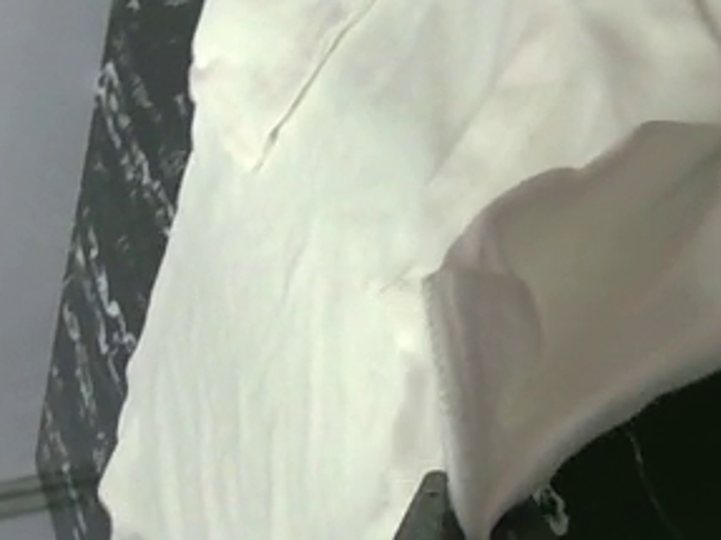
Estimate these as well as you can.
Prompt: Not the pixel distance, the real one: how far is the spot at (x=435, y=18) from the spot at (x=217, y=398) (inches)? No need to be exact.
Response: 10 in

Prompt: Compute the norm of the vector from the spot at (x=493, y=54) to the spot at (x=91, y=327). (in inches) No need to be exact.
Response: 22 in

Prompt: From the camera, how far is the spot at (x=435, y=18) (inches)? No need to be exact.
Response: 13 in

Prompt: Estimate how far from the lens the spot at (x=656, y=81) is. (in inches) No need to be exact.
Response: 9 in

